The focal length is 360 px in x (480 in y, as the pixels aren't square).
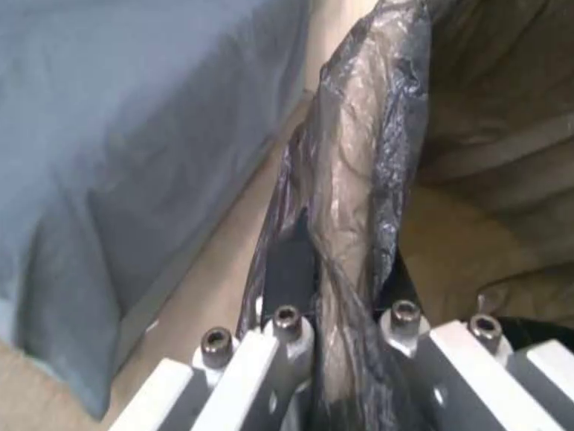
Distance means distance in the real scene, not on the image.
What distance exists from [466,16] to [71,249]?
0.392 meters

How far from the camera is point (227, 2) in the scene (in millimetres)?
648

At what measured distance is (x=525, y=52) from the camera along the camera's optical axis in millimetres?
192

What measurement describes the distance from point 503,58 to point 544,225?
0.095m

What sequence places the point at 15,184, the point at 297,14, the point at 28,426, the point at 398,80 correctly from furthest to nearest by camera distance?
1. the point at 297,14
2. the point at 28,426
3. the point at 15,184
4. the point at 398,80

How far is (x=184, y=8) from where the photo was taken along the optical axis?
0.629 m

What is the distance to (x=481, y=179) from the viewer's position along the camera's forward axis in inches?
9.49

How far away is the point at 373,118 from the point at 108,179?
377mm

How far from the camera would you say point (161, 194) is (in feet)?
1.653

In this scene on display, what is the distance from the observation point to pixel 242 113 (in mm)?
645

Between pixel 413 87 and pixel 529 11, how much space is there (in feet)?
0.322

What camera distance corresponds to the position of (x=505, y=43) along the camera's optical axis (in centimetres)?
19.0

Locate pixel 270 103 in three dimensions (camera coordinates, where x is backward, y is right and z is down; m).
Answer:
(-0.726, -0.033, -0.165)

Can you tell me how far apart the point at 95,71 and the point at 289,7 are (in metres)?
0.405

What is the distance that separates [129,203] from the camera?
0.452 m

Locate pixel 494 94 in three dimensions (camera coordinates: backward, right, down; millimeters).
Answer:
(-210, 120, -52)

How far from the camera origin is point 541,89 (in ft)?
0.664

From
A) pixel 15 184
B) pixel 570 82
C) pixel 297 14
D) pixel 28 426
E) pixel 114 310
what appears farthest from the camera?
pixel 297 14

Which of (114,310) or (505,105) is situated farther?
(114,310)

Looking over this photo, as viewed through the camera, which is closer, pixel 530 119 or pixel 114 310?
pixel 530 119

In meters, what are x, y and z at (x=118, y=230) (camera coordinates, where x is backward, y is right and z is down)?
(-0.442, -0.201, 0.014)

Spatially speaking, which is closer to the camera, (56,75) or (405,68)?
(405,68)
